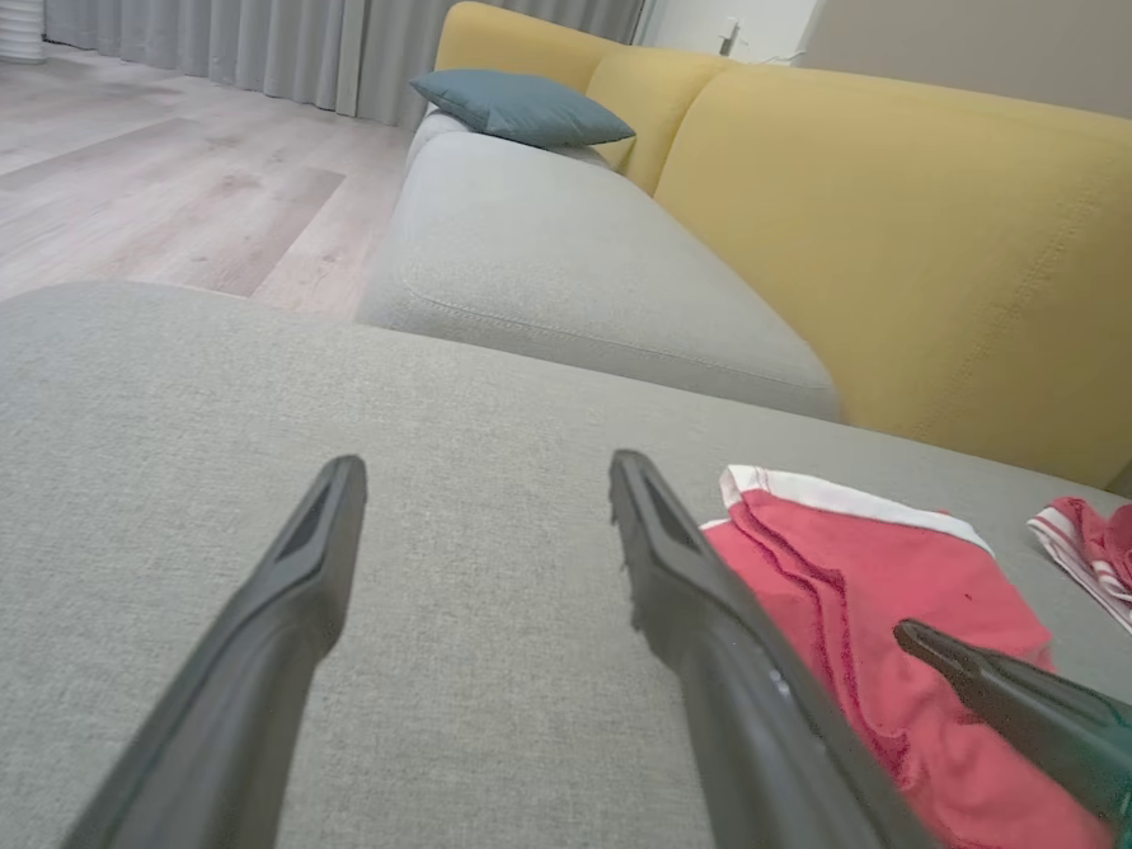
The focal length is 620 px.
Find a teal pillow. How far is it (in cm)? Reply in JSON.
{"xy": [520, 107], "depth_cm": 161.1}
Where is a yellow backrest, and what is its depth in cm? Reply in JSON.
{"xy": [1006, 249], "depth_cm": 60.4}
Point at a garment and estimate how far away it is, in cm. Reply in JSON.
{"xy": [887, 567], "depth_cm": 26.1}
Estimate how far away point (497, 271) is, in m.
0.69
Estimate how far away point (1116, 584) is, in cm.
35.4
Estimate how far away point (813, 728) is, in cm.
5.9
